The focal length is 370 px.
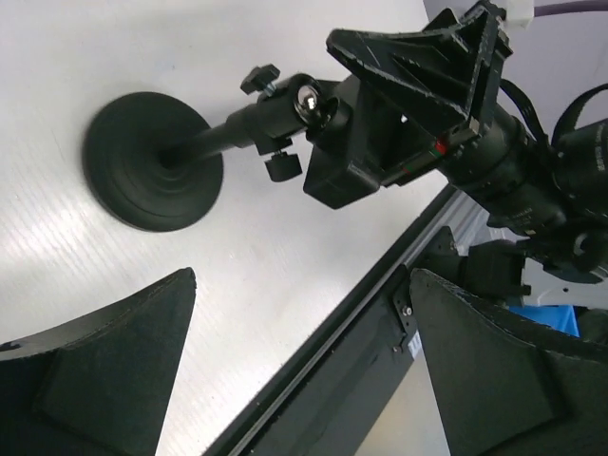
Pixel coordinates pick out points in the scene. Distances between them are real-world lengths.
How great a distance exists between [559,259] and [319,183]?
0.681 feet

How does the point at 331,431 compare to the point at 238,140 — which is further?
the point at 331,431

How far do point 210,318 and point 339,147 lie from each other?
21.1 centimetres

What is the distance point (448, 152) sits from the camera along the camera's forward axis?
0.717 feet

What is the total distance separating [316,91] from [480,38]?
0.107 m

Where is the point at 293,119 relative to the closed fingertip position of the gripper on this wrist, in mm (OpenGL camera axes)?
(-5, 77, -45)

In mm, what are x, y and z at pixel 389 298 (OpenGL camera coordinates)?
(113, -88, -509)

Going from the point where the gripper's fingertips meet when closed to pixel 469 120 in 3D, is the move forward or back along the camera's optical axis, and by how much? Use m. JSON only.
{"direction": "forward", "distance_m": 0.048}

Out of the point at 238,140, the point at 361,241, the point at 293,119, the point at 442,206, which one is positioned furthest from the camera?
the point at 442,206

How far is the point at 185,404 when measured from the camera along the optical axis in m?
0.316

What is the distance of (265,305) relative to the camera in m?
0.376

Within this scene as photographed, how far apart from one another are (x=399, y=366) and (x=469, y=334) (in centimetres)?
45.9

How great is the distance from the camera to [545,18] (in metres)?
0.564

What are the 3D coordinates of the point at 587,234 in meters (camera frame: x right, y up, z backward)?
(0.202, 0.000, -0.264)

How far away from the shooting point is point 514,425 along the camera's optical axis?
0.076 m

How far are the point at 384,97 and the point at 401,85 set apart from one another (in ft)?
0.045

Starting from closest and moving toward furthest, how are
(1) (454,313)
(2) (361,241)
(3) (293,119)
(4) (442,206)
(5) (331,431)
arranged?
(1) (454,313)
(3) (293,119)
(5) (331,431)
(2) (361,241)
(4) (442,206)

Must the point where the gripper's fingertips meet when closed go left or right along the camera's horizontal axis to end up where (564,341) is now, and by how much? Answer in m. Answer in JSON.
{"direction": "right", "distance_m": 0.056}

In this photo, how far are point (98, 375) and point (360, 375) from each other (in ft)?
1.391

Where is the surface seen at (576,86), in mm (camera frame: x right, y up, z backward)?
(429, 233, -585)

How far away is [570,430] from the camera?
62 mm

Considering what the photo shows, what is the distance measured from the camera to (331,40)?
0.599 ft

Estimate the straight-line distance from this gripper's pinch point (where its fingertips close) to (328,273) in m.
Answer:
0.291

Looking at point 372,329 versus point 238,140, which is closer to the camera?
point 238,140

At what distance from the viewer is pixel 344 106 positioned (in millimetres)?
197

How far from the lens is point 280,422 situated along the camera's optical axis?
14.96 inches
